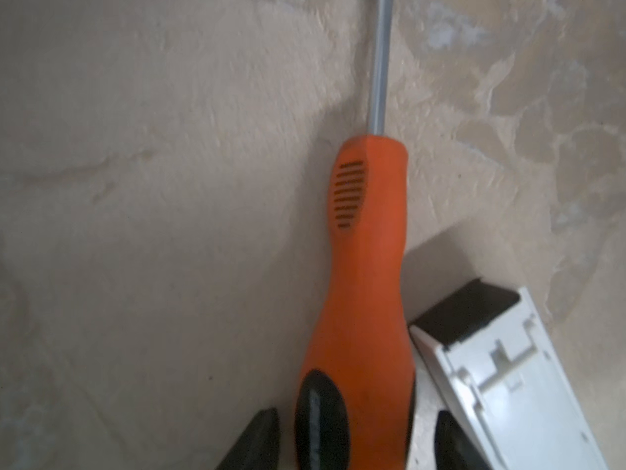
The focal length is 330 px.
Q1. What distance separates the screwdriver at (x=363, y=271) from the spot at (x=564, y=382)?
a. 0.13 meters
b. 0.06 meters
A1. b.

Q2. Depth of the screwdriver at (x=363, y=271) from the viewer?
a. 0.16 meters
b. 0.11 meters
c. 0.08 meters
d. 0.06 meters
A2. c.

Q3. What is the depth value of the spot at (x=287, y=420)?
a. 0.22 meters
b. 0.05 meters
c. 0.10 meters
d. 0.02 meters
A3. c.

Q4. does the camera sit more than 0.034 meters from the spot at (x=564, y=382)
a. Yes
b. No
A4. a.

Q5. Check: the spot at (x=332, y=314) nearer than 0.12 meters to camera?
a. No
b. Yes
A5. b.

